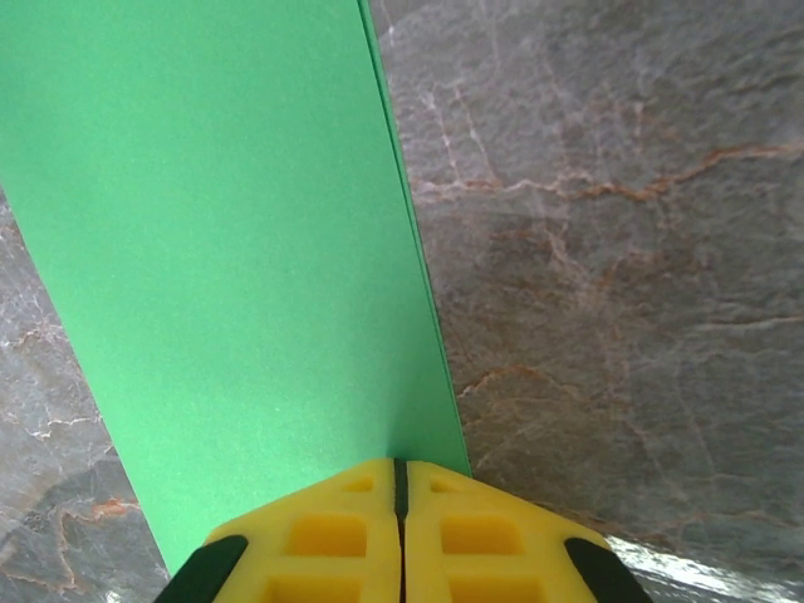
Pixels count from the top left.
If the end effector travels 3.7 centimetres straight along where it's pointed, does it stop short of the green paper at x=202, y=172? Answer yes or no.
no
The green paper sideways from the fingers: how far?
3.6 centimetres left
